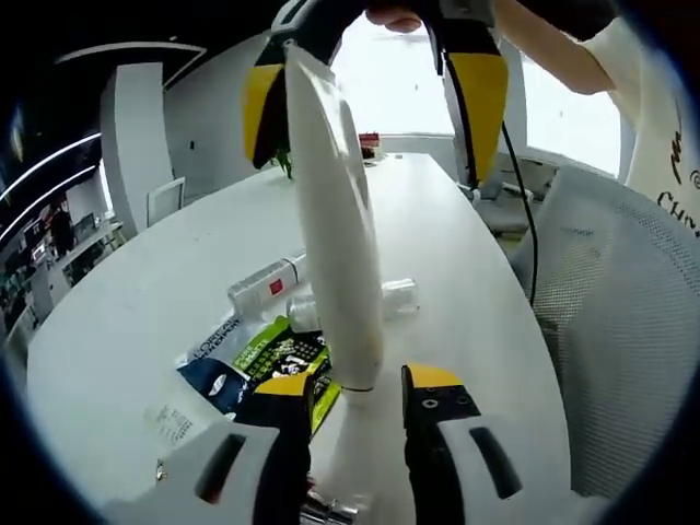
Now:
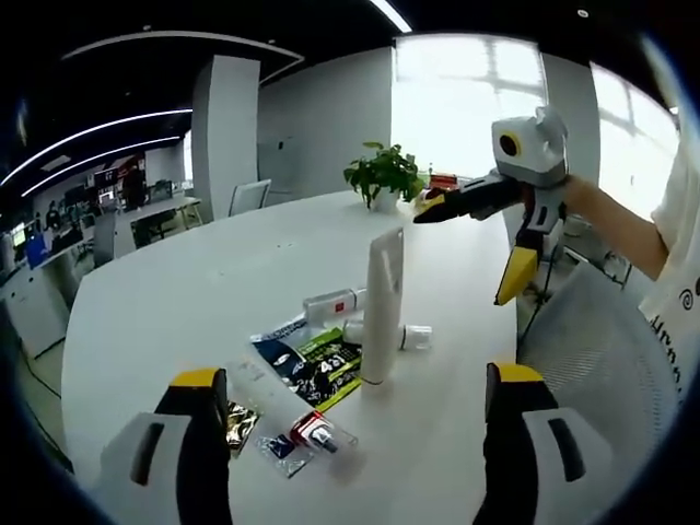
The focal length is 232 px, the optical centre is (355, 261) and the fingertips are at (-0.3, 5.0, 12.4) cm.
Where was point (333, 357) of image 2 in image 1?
[286, 360]
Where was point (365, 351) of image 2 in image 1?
[332, 337]
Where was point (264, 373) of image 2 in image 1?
[190, 421]
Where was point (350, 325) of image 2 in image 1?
[296, 306]
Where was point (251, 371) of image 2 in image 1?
[173, 421]
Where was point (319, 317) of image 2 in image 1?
[253, 308]
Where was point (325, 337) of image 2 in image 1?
[267, 334]
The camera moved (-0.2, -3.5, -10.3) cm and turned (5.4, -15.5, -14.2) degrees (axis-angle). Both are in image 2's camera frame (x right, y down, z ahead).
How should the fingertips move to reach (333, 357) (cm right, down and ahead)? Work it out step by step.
Match in image 1: (286, 360)
Lens distortion: too large to triangulate
Estimated depth ≈ 28.1 cm
Right of the camera ≈ -2.9 cm
Down from the camera ≈ 12.3 cm
From the fingertips = (right, down, depth) - fingertips = (-2.9, 12.3, 28.1) - (-0.3, 5.0, 12.4) = (-2.6, 7.3, 15.7) cm
Between the fingers? no
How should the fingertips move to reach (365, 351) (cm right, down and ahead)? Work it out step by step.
Match in image 1: (332, 337)
Lens distortion: too large to triangulate
Estimated depth ≈ 19.9 cm
Right of the camera ≈ 1.0 cm
Down from the camera ≈ 8.1 cm
From the fingertips = (right, down, depth) - fingertips = (1.0, 8.1, 19.9) - (-0.3, 5.0, 12.4) = (1.3, 3.1, 7.5) cm
Between the fingers? no
